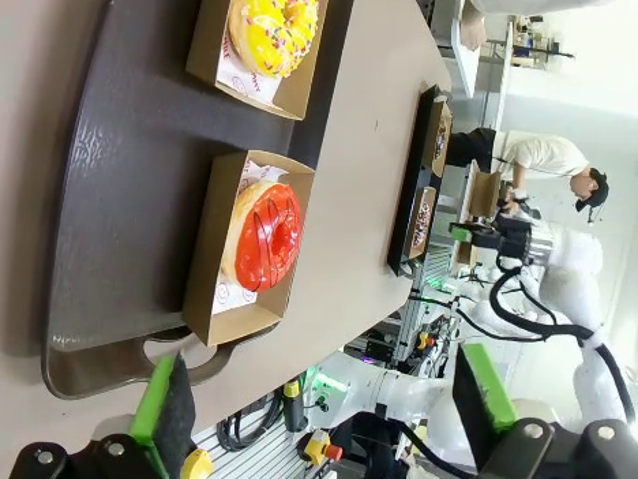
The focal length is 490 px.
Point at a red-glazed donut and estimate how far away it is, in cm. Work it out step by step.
Location: (263, 240)
Edges: (252, 290), (275, 183)
Apparent size = √((275 - 252)² + (290 - 183)²) = 109 px
Real size ≈ 9.0 cm
Distance = focal length × real size / apparent size = 490 × 9.0 / 109 = 40.5 cm
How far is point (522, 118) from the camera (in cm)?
425.0
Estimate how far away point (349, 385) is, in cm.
109.5
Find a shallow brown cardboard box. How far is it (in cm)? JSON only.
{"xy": [291, 100], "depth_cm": 40.7}
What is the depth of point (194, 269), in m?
0.36
